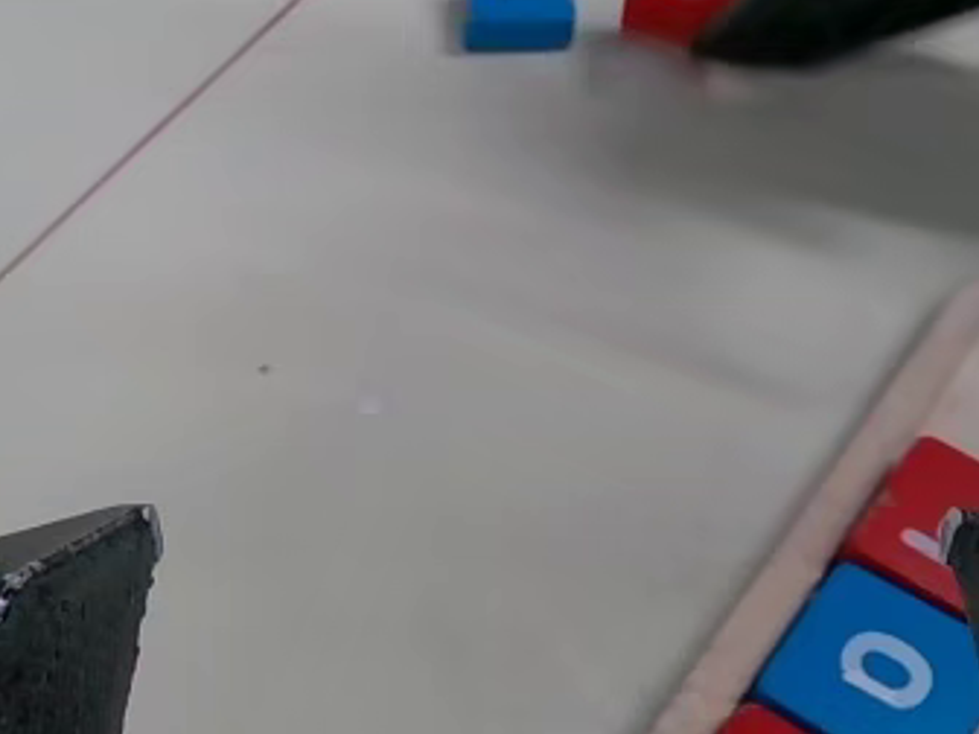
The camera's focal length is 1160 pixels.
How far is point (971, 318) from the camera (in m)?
0.231
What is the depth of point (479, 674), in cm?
19.3
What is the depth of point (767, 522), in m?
0.208
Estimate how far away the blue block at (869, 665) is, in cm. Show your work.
Physical size ≈ 3.0 cm
Endpoints: (799, 621), (972, 730)
Size in pixels = √((972 − 799)² + (730 − 621)²) = 204 px
Depth = focal length × physical size ÷ size in pixels = 1160 × 3.0 ÷ 204 = 17.1 cm
